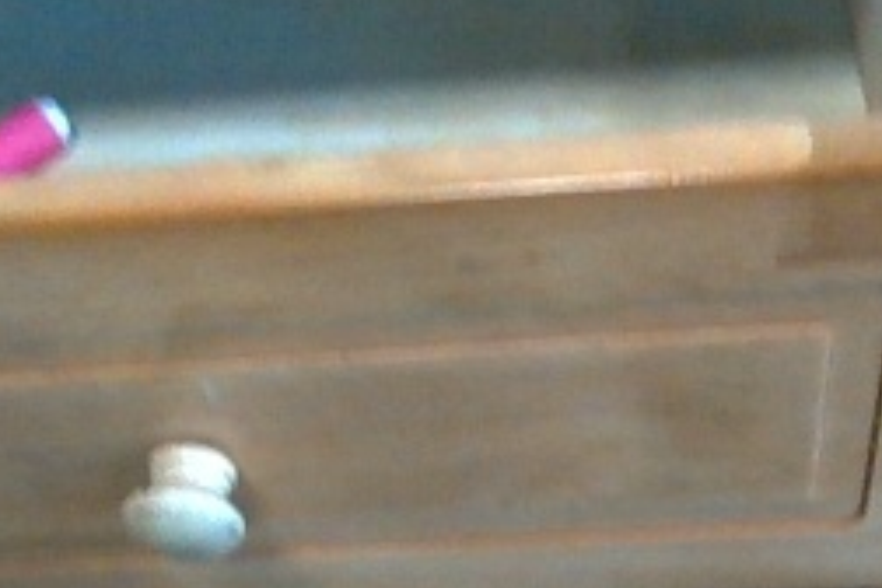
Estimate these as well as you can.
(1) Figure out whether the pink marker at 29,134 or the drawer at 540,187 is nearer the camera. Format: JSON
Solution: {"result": "drawer"}
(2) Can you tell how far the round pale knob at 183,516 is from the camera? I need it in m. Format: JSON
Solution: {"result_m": 0.29}
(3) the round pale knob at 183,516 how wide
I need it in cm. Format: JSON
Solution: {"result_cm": 2}
